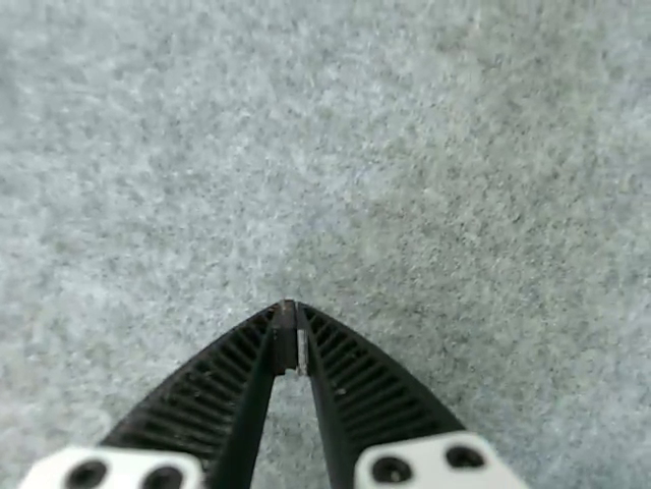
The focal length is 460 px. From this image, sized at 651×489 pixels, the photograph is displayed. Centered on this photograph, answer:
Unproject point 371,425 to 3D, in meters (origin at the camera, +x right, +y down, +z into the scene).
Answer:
(0.010, 0.033, 0.082)

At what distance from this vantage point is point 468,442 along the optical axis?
75 millimetres

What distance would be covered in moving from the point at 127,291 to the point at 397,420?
8.2 centimetres

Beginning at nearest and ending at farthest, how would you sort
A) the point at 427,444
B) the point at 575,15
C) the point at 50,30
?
1. the point at 427,444
2. the point at 50,30
3. the point at 575,15

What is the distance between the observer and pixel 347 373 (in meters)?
0.10

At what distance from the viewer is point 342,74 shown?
5.04 inches

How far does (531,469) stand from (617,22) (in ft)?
0.47

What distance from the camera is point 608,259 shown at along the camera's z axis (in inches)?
5.60

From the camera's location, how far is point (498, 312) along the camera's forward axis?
142mm

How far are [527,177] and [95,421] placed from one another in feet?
0.48

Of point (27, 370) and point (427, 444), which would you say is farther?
point (27, 370)

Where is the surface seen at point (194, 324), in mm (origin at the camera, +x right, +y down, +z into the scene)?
(-34, 24, 132)

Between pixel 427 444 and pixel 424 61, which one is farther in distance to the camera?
pixel 424 61

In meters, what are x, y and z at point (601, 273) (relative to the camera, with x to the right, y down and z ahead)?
(0.089, 0.011, 0.143)

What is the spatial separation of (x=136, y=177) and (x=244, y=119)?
0.03 metres

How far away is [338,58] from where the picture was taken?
127mm

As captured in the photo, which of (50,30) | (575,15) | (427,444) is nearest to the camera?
(427,444)

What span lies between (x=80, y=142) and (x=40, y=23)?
1.17 inches

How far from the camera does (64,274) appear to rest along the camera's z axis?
12.4 centimetres

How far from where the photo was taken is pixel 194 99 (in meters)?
0.12

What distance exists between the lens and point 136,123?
120 millimetres

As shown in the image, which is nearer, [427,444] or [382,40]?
[427,444]

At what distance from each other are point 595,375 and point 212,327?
0.12 m
